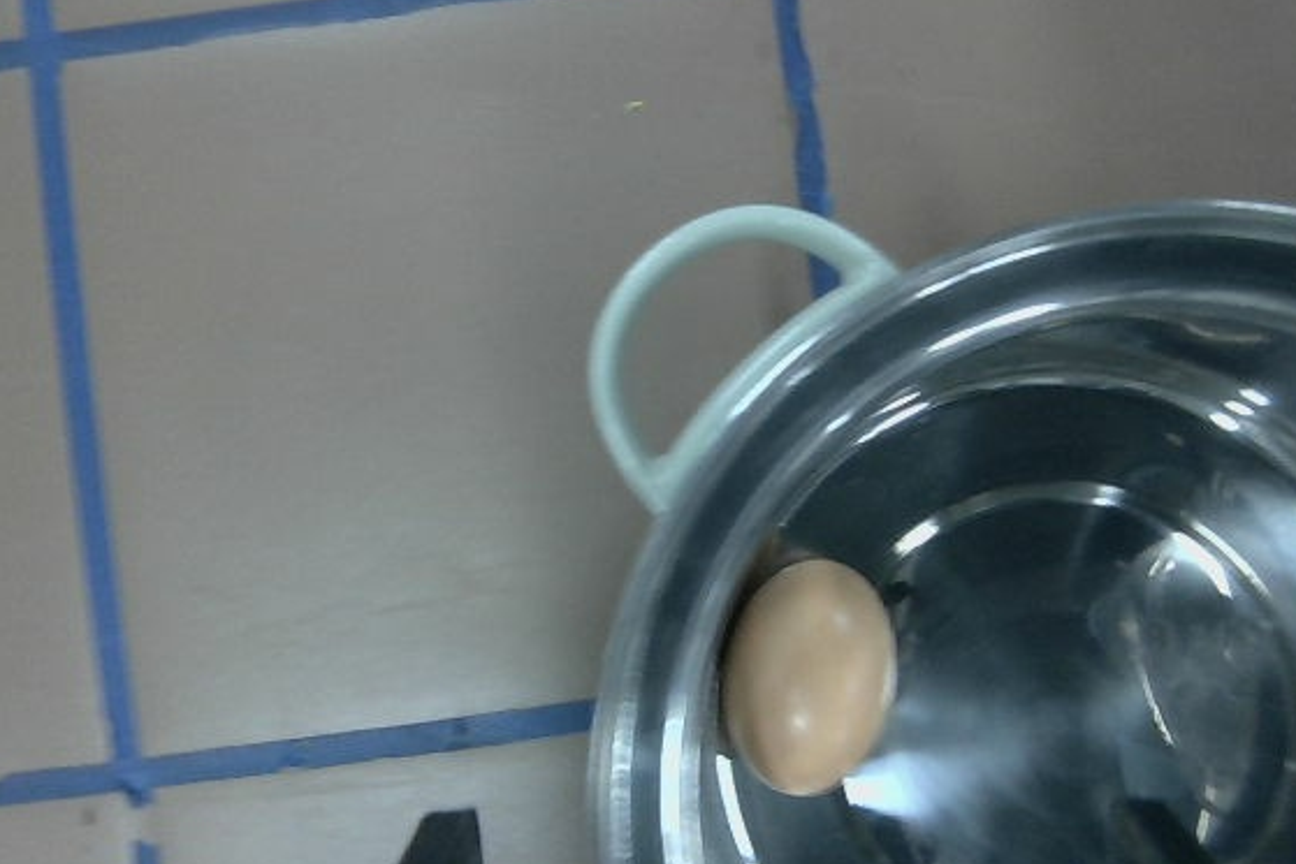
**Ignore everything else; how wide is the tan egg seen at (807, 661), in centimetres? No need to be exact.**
5 centimetres

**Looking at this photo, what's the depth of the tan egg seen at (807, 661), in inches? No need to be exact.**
11 inches

